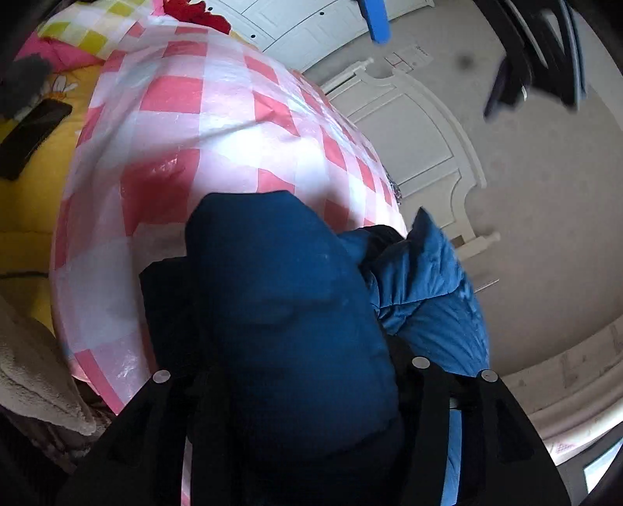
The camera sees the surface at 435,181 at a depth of 1.15 m.
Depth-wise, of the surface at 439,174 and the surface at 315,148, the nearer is the surface at 315,148.
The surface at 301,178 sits 0.21 m from the camera.
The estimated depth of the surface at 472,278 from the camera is 1.06 m.
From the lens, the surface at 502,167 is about 0.97 m away.
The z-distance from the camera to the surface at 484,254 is 1.03 m.
